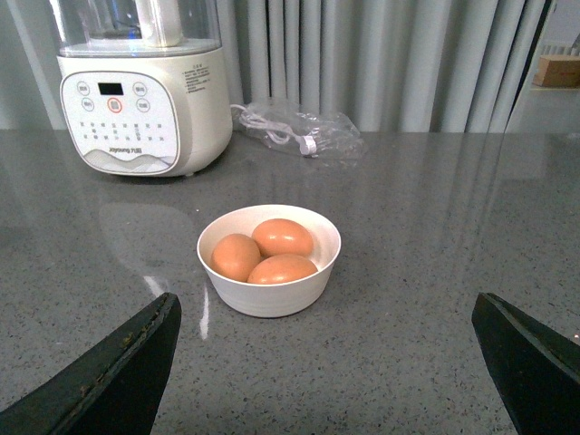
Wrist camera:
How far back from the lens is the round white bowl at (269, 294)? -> 26.5 centimeters
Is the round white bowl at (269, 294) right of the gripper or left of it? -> Left
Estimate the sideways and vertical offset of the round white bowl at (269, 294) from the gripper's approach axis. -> 2.4 centimeters left; 10.9 centimeters down
